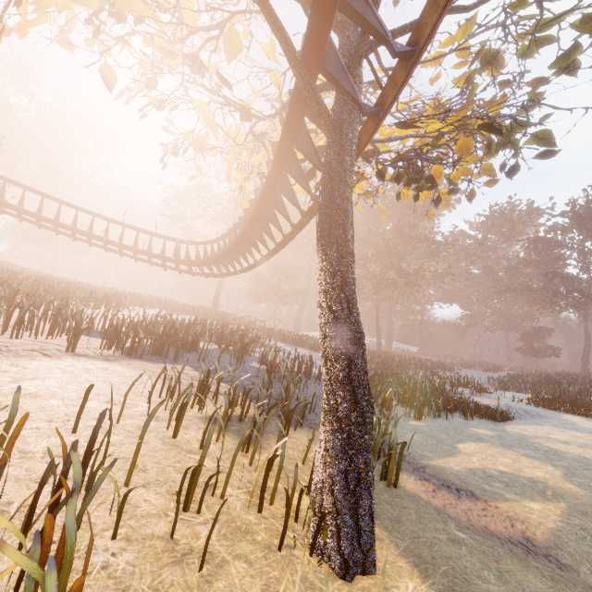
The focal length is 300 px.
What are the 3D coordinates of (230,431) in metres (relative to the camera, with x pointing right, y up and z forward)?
(-1.37, -2.84, 6.20)

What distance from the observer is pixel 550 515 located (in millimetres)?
5707

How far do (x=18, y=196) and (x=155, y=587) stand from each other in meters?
85.2

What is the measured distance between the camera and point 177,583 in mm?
2785

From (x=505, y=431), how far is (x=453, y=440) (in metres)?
3.40

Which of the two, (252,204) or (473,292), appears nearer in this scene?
(252,204)

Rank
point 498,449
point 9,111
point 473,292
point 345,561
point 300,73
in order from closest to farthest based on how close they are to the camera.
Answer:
1. point 345,561
2. point 300,73
3. point 498,449
4. point 9,111
5. point 473,292

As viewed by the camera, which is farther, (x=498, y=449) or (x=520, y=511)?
(x=498, y=449)

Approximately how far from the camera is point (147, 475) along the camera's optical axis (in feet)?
13.7

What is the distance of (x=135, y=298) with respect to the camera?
28.2 meters

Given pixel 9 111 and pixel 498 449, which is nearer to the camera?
pixel 498 449

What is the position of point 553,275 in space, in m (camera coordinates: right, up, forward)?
(34.54, 2.79, 39.69)

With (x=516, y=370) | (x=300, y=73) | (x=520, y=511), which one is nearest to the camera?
(x=300, y=73)

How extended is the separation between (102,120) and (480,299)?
98.0 metres

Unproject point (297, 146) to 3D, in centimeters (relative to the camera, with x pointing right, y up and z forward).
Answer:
(3, 326, 646)

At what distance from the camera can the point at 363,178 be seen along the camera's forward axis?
9.97 m

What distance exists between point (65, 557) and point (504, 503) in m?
7.36

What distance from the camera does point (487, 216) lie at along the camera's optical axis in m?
64.3

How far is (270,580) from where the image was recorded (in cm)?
306

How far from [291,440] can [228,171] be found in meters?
9.13

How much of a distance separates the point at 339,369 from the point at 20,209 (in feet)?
71.3

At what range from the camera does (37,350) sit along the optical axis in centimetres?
780

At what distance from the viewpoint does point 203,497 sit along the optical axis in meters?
3.73
